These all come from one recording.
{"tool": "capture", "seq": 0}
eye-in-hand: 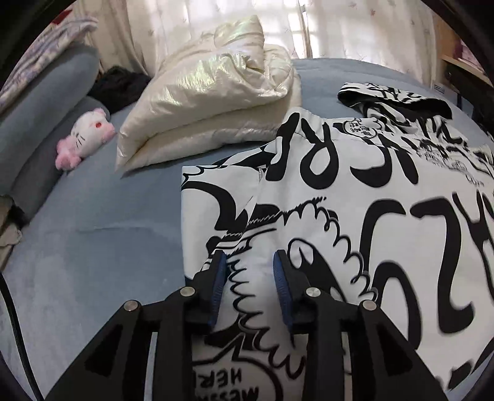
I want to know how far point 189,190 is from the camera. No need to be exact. 0.17m
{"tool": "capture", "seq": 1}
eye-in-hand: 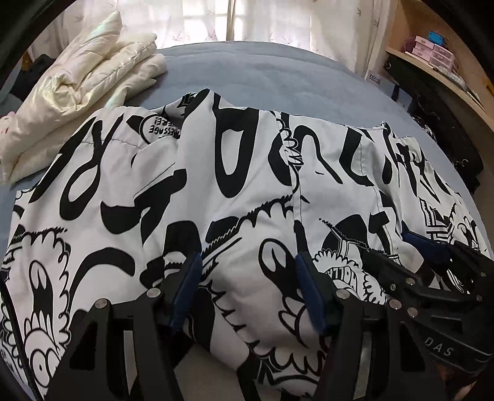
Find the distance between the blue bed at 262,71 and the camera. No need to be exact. 0.35m
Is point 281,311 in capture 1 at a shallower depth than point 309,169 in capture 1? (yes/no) yes
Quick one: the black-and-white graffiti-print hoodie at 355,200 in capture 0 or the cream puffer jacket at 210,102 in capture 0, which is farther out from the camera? the cream puffer jacket
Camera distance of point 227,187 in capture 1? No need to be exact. 0.12m
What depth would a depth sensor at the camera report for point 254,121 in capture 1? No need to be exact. 0.15m
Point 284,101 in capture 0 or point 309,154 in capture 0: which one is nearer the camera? point 309,154 in capture 0
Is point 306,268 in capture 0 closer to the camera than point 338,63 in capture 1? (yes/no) yes
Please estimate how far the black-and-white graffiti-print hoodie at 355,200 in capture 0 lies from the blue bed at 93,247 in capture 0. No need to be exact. 0.28m
